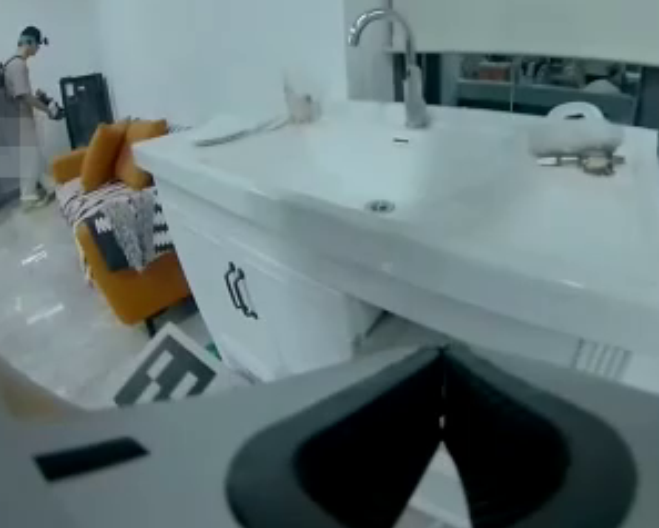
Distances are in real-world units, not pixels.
point column 436, row 313 / point column 216, row 176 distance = 14.2 inches
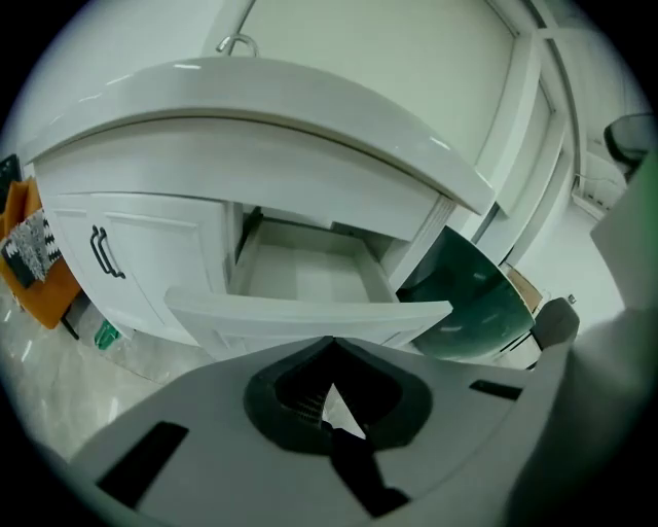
point column 221, row 151 / point column 467, row 191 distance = 12.4 inches
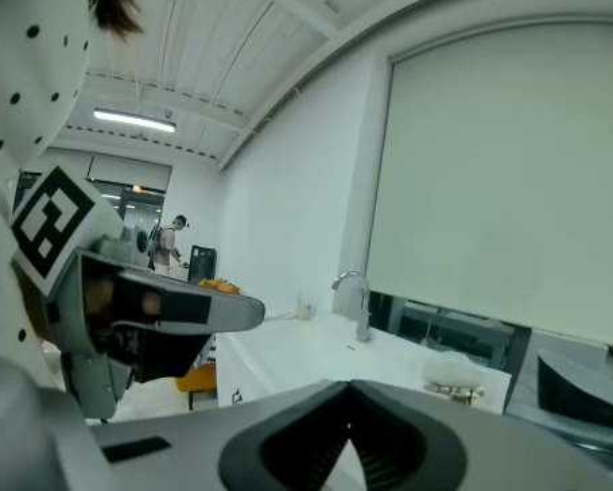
point column 314, row 208 / point column 414, row 131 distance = 28.8 inches
